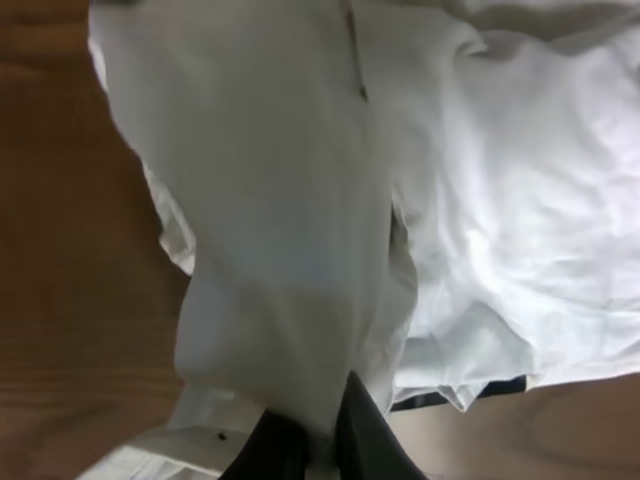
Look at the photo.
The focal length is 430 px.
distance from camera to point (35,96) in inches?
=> 8.1
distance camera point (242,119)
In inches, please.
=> 6.5
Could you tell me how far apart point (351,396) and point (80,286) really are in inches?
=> 7.9
